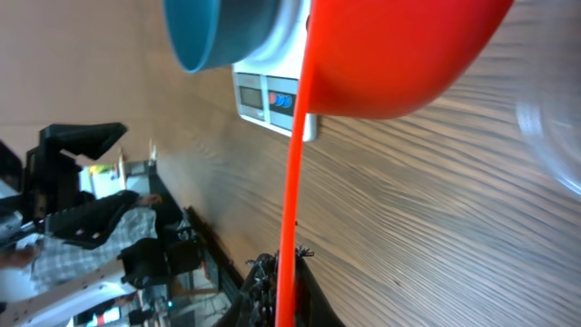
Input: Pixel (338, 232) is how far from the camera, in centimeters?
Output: about 29.7 centimeters
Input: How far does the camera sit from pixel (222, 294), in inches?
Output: about 22.6 inches
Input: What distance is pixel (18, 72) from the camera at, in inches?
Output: about 30.1 inches
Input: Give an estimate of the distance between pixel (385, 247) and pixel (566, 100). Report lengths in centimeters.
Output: about 15.7 centimeters
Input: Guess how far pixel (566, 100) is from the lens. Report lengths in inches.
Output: about 5.6 inches
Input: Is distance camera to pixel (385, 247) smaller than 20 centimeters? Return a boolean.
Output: false
